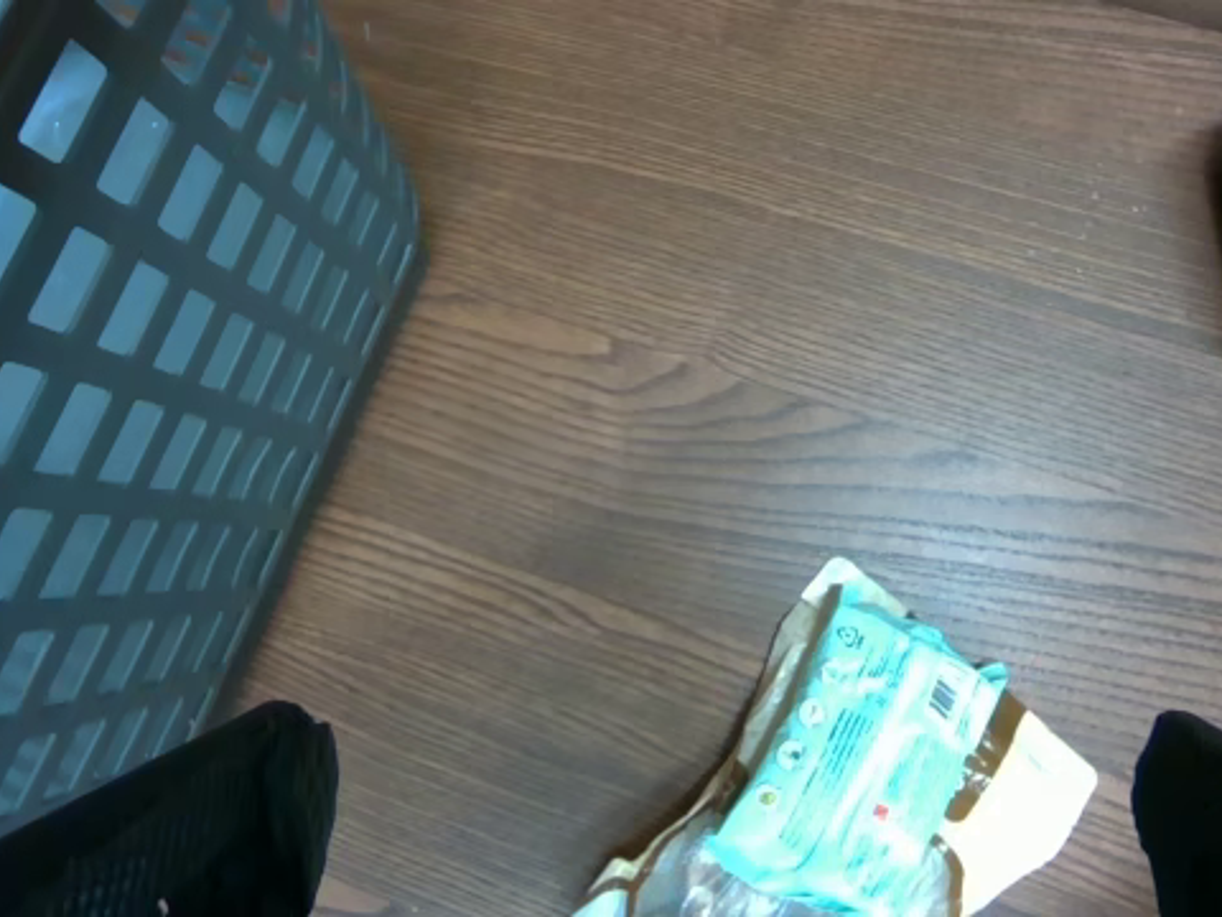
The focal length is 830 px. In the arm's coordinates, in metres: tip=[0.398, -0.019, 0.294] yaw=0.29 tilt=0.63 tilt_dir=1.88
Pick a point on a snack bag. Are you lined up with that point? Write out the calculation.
Snack bag: at (899, 790)
Going straight down, the gripper lands at: (726, 643)
Error right in the image ≈ 0.071 m
Error up in the image ≈ -0.056 m
Image right, in the arm's axes = (cos(yaw), sin(yaw)) = (cos(0.29), sin(0.29)) = (0.958, 0.286)
Image up, in the arm's axes = (-sin(yaw), cos(yaw)) = (-0.286, 0.958)
Move = error right × image right + error up × image up = 0.071 × (0.958, 0.286) + (-0.056) × (-0.286, 0.958) = (0.084, -0.033) m
New position = tip + move = (0.398, -0.019) + (0.084, -0.033) = (0.482, -0.052) m
Distance to move = √(0.084² + (-0.033)²) = 0.090 m
Lined up (within 0.02 m)? 0.090 ≥ 0.02, so no
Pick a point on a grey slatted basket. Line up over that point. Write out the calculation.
Grey slatted basket: at (164, 258)
Going straight down, the gripper lands at: (726, 643)
Error right in the image ≈ -0.160 m
Error up in the image ≈ 0.112 m
Image right, in the arm's axes = (cos(yaw), sin(yaw)) = (cos(0.29), sin(0.29)) = (0.958, 0.286)
Image up, in the arm's axes = (-sin(yaw), cos(yaw)) = (-0.286, 0.958)
Move = error right × image right + error up × image up = -0.160 × (0.958, 0.286) + 0.112 × (-0.286, 0.958) = (-0.185, 0.062) m
New position = tip + move = (0.398, -0.019) + (-0.185, 0.062) = (0.213, 0.043) m
Distance to move = √((-0.185)² + 0.062²) = 0.195 m
Lined up already (within 0.02 m)? 0.195 ≥ 0.02, so no
